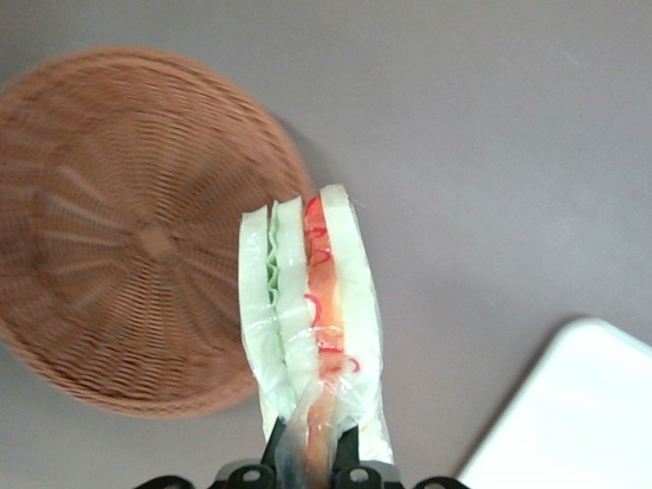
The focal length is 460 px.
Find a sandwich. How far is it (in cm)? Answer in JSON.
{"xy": [312, 333], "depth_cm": 16.0}
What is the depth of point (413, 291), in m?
0.42
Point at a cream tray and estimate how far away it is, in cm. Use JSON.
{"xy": [617, 455], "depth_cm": 45.0}
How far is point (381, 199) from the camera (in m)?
0.40
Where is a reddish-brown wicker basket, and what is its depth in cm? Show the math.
Location: (115, 226)
Edges: (73, 396), (178, 55)
Size in pixels = √((178 − 73)² + (396 − 55)²) = 357 px
Real size ≈ 29.2 cm
Depth = focal length × real size ÷ size in pixels = 460 × 29.2 ÷ 357 = 37.6 cm
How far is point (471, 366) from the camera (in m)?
0.43
